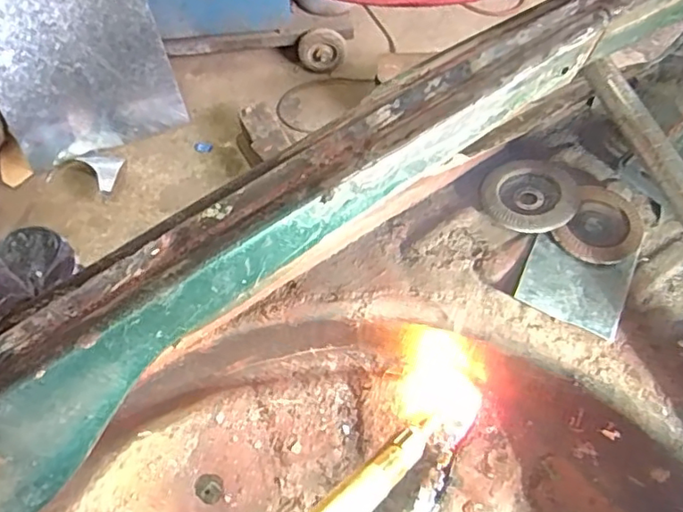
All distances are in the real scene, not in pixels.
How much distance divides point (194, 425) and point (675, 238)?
1.625 ft

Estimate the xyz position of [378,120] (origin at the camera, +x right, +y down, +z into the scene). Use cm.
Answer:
(1.8, -6.8, 29.2)

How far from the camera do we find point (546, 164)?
0.565m

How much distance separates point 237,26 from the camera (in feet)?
5.956

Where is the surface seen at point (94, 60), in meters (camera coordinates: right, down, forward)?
(-0.699, -0.554, 1.642)

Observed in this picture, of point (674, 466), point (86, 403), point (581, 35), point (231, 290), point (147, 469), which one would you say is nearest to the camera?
point (86, 403)

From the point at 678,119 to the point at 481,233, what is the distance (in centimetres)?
22.2

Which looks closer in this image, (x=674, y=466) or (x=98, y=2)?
(x=674, y=466)

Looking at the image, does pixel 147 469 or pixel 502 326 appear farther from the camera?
pixel 147 469

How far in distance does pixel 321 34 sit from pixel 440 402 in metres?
1.504

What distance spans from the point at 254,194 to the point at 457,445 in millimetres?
411

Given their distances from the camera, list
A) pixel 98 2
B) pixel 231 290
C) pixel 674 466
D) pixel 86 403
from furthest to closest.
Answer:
pixel 98 2 → pixel 674 466 → pixel 231 290 → pixel 86 403

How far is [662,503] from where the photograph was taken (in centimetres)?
49.2

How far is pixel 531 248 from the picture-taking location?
530 mm

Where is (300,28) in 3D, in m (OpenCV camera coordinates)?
(-0.129, -0.714, 1.828)

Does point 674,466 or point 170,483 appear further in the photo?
point 170,483

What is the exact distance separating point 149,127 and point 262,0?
51.9 centimetres

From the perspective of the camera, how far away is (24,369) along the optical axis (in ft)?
0.743

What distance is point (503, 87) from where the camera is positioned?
0.301 m

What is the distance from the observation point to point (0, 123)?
1628 millimetres

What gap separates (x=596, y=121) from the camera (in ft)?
2.021

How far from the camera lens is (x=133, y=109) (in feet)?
5.693

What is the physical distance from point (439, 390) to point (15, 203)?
5.129 feet
